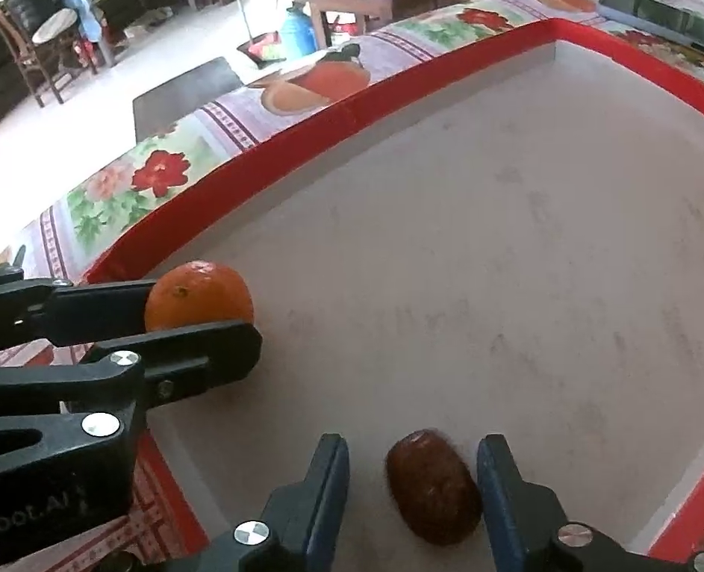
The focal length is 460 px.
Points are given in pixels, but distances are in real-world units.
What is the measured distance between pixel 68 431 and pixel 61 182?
7.570ft

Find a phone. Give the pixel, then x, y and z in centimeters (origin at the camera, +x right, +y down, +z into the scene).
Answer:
[687, 30], at (26.7, -22.5, 26.2)

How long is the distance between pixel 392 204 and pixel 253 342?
8.8cm

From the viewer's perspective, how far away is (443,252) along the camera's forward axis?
6.67 inches

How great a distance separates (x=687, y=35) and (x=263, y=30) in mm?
2521

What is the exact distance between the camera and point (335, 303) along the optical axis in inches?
6.48

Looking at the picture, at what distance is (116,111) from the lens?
2.151 metres

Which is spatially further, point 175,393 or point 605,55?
point 605,55

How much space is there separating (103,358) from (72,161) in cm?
239.2

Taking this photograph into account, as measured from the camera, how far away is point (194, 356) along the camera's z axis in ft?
0.384

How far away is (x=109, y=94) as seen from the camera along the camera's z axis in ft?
7.749

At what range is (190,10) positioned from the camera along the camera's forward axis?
10.114 ft

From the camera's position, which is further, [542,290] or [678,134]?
[678,134]

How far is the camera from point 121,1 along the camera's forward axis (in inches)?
111.57

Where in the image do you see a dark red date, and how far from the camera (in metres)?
(434, 489), 0.104 metres

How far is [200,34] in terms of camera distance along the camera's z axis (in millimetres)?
2587

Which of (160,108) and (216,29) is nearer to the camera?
(160,108)

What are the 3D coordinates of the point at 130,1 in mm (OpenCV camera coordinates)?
(-1861, -2335, 2898)

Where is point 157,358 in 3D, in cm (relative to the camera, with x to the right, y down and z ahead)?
(-5.0, 1.7, 10.8)
